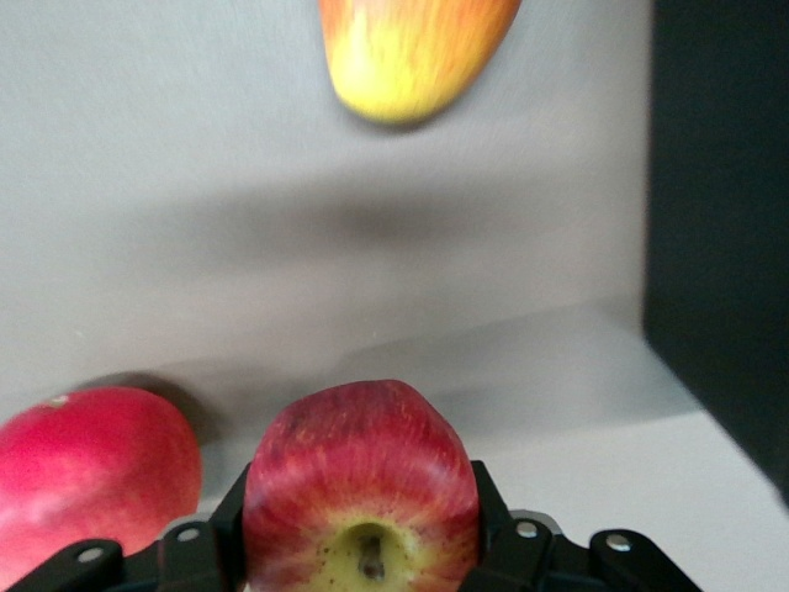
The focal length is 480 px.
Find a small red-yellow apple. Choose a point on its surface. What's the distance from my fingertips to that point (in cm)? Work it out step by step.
Where the fingertips would meet: at (368, 482), depth: about 16.4 cm
Small red-yellow apple: at (363, 487), depth: about 12.2 cm
Ahead = object depth - fingertip depth = 12.2 - 16.4 = -4.2 cm
Right of the fingertips: about 0.1 cm
Down from the fingertips: about -1.5 cm
Total distance = sqrt(ahead^2 + right^2 + down^2) = sqrt((-4.2)^2 + 0.1^2 + (-1.5)^2) = 4.5 cm
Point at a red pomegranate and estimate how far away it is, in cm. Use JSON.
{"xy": [86, 475], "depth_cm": 15.7}
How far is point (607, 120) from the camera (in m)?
0.182
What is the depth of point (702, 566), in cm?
28.4
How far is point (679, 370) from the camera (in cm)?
19.1
